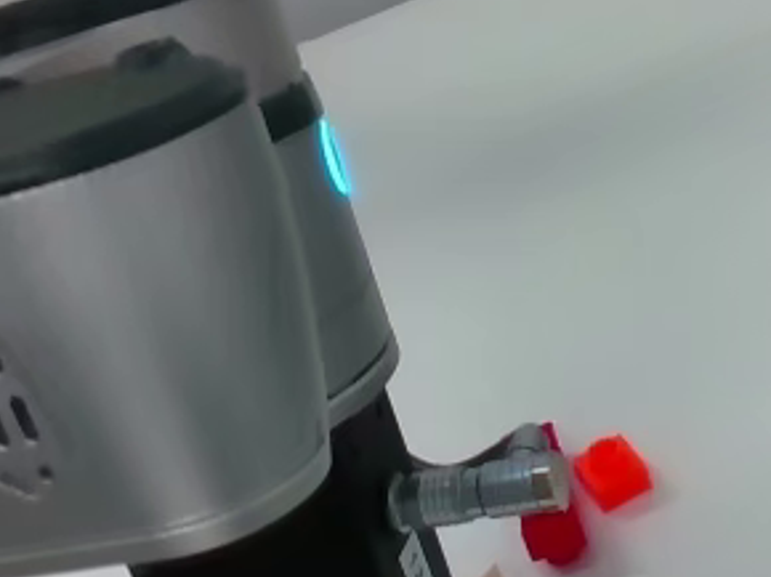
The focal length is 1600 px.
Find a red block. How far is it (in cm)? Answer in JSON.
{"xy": [612, 471], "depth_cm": 42.5}
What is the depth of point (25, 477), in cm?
18.2
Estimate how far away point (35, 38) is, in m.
0.207
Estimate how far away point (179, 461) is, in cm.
17.9
